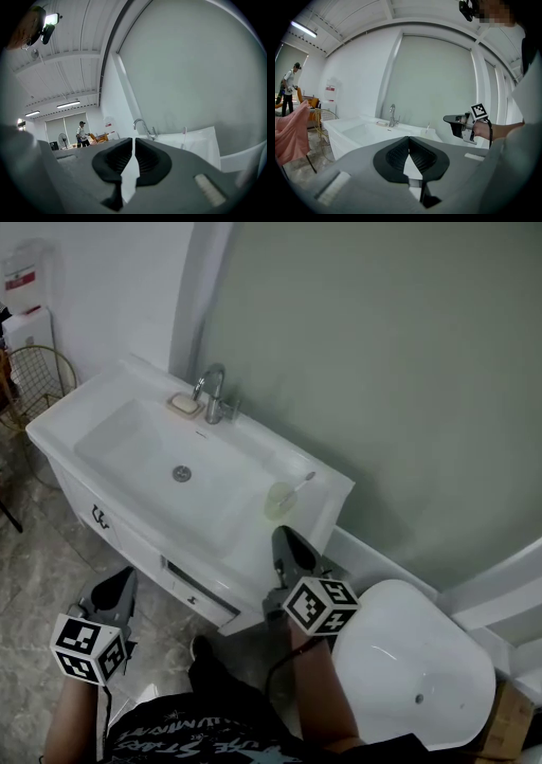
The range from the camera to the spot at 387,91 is 35.5 inches.
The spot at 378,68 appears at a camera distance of 30.1 inches.
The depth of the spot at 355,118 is 25.5 inches.
